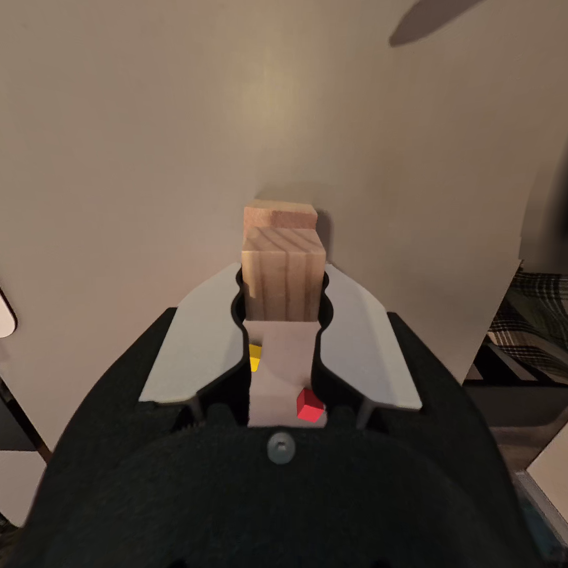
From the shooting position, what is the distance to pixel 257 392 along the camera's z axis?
0.307 metres

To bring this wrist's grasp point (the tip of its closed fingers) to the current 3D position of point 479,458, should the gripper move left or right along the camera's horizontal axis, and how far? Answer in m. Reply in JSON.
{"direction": "right", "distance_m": 0.044}

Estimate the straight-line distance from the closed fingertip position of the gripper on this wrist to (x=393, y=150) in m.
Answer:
0.136

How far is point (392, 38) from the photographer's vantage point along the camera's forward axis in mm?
160

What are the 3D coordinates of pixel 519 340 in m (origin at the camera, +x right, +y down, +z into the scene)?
(0.346, 0.082, 0.350)

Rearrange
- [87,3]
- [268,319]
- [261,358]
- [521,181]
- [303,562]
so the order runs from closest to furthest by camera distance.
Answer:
[303,562] < [268,319] < [87,3] < [521,181] < [261,358]

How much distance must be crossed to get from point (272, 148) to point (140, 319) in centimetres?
22.0

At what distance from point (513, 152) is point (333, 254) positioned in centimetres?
15.8

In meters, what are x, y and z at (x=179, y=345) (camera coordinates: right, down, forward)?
(-0.033, 0.020, 0.076)

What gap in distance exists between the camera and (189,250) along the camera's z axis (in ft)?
0.740

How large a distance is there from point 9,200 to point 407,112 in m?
0.337

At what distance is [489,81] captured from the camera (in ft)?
0.553

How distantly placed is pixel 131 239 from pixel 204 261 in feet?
0.223

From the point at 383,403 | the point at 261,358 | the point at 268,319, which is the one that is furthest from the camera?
the point at 261,358

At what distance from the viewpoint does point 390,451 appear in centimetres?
4.9

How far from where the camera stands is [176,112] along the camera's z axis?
7.04 inches

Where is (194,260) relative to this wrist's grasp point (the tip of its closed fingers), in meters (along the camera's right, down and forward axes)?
(-0.085, -0.013, 0.086)

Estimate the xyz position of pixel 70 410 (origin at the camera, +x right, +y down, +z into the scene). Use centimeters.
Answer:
(-29.2, 17.3, 32.6)

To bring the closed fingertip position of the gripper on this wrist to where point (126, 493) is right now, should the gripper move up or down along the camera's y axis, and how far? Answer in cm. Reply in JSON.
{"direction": "down", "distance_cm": 4.7}

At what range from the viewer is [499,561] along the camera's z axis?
1.46 inches

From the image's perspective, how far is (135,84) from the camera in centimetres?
17.2

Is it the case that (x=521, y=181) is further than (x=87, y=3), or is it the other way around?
(x=521, y=181)

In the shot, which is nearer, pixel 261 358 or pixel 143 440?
pixel 143 440

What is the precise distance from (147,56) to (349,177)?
16.7cm

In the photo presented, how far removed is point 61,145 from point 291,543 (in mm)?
278

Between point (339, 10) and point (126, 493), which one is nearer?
point (126, 493)

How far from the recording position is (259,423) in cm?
33.4
